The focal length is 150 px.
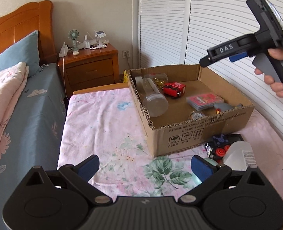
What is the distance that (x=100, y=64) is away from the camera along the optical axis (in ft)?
3.537

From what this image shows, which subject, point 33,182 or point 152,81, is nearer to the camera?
point 33,182

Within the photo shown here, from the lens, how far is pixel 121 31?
1.337 m

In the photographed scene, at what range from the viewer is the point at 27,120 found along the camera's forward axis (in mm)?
481

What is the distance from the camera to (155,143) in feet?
0.767

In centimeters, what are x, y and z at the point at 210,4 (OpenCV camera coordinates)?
(33.0, -54.2, 50.0)

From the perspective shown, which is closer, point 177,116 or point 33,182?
point 33,182

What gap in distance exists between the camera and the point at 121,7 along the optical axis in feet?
3.832

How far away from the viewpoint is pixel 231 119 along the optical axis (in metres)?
0.257

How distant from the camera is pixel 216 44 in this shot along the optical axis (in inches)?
22.82

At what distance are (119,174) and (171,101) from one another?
0.755 feet

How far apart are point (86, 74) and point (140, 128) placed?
3.063 feet

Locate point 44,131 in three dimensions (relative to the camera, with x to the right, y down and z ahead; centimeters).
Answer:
(-38.8, 6.0, 49.2)

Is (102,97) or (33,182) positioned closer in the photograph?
(33,182)

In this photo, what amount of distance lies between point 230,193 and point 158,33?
1232 mm

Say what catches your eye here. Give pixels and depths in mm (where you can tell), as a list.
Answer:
- white bottle (240, 154): 189 mm
- clear jar (154, 99)
- bed (19, 107)
- pink card case (204, 100): 347 mm
- red toy train (174, 89): 373 mm
- cardboard box (202, 135): 259 mm

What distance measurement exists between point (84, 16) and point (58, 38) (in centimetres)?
31.8

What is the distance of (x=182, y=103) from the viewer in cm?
37.0
